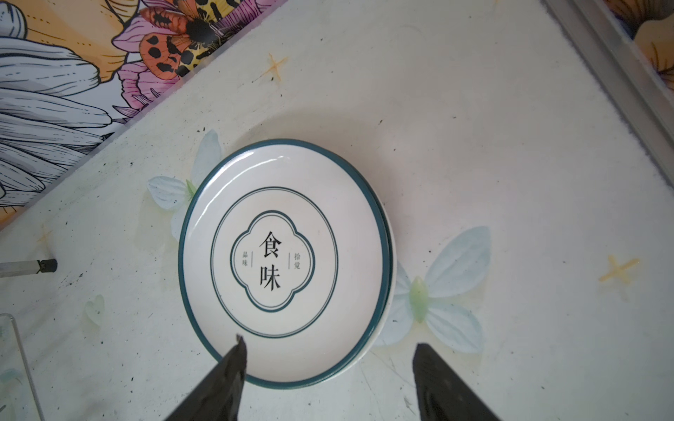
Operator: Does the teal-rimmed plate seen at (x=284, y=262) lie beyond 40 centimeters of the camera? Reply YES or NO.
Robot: NO
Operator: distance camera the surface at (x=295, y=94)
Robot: 22.6 centimeters
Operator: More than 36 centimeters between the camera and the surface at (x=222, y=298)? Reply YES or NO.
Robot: NO
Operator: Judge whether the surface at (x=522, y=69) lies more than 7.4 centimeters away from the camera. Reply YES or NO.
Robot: YES
